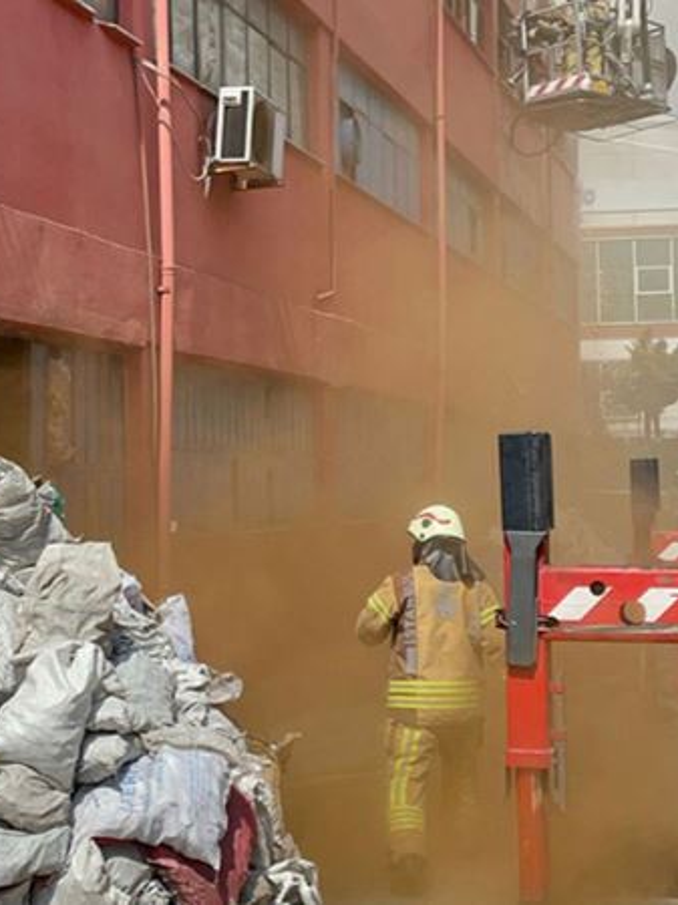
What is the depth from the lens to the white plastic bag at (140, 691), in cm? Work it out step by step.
Edges: (138, 649), (138, 732)
Real size parallel to the image plane: about 27.5 cm
Size in pixels = 732 - 649 = 83 px
Focal length: about 1500 px
Depth = focal length * real size / size in pixels = 1500 * 27.5 / 83 = 497.0 cm
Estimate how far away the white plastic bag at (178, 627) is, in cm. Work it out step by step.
Edges: (169, 595), (185, 661)
Real size parallel to the image plane: about 27.3 cm
Size in pixels = sqrt((185 - 169)^2 + (661 - 595)^2) = 68 px
Depth = focal length * real size / size in pixels = 1500 * 27.3 / 68 = 602.2 cm
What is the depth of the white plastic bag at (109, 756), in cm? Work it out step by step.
Edges: (80, 753), (141, 753)
Real size parallel to the image plane: about 18.4 cm
Size in pixels = 141 - 80 = 61 px
Depth = focal length * real size / size in pixels = 1500 * 18.4 / 61 = 452.5 cm
